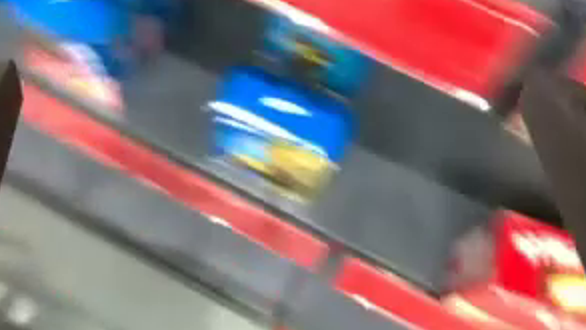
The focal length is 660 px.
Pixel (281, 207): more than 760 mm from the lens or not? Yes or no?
no
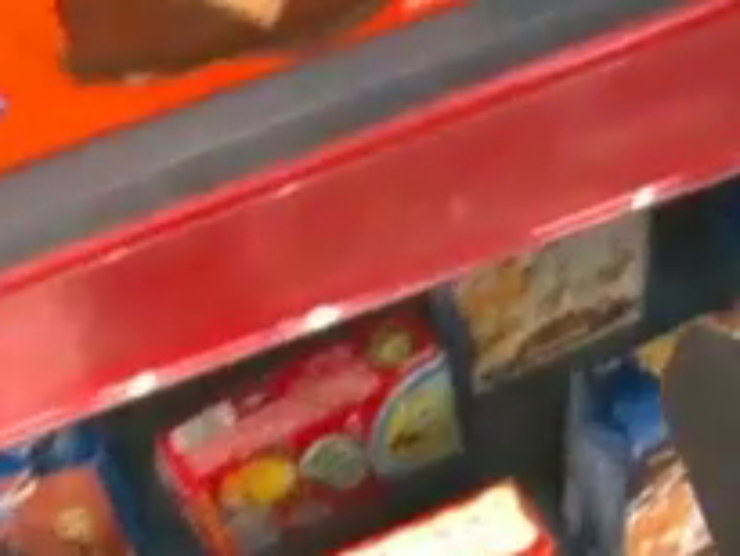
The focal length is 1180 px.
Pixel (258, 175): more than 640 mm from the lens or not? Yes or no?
no
